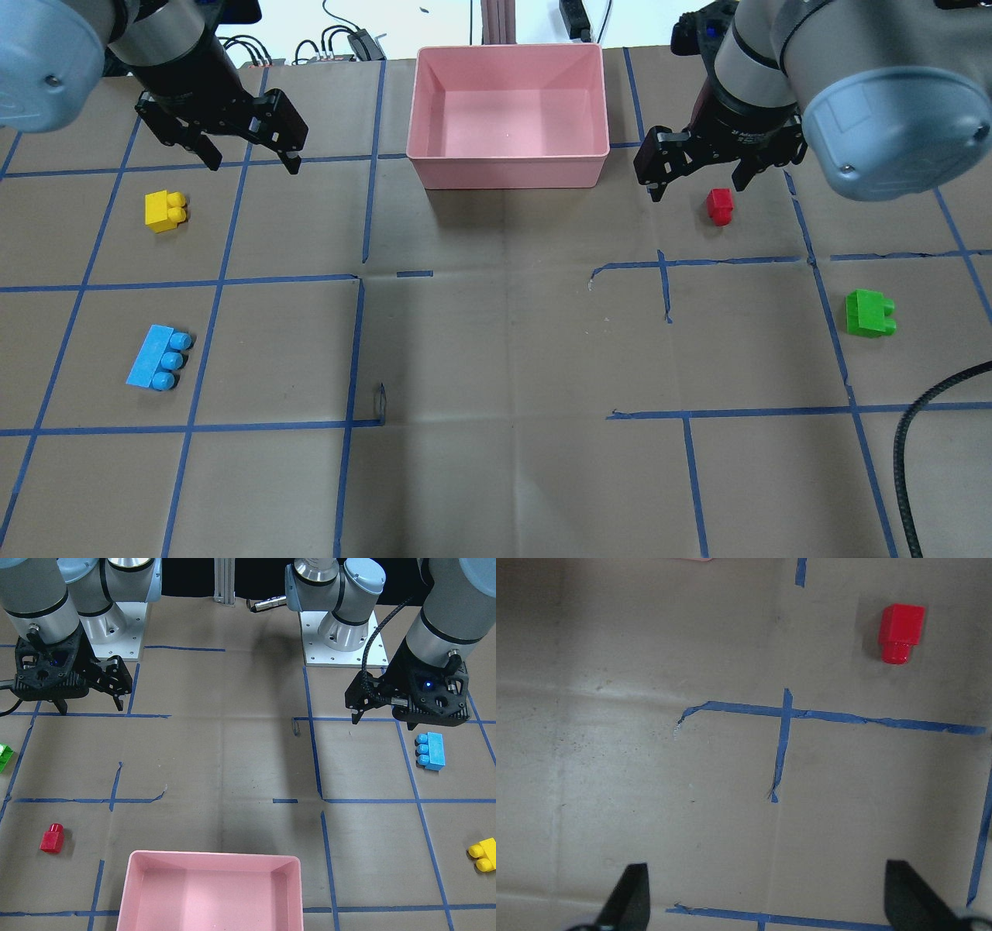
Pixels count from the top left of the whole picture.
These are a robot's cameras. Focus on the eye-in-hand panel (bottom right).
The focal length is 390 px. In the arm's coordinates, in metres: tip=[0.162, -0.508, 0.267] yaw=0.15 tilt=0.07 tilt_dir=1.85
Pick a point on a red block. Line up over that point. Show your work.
Red block: at (901, 632)
Where the gripper would land: (750, 771)
Gap right in the image ≈ 0.152 m
Gap up in the image ≈ 0.142 m
Image right, in the arm's axes = (cos(yaw), sin(yaw)) = (cos(0.15), sin(0.15)) = (0.989, 0.149)
Image up, in the arm's axes = (-sin(yaw), cos(yaw)) = (-0.149, 0.989)
Move = gap right × image right + gap up × image up = 0.152 × (0.989, 0.149) + 0.142 × (-0.149, 0.989) = (0.129, 0.163) m
Target = tip + move = (0.162, -0.508) + (0.129, 0.163) = (0.291, -0.345) m
Length of the move = √(0.129² + 0.163²) = 0.208 m
Lined up before the move (within 0.02 m)? 0.208 ≥ 0.02, so no
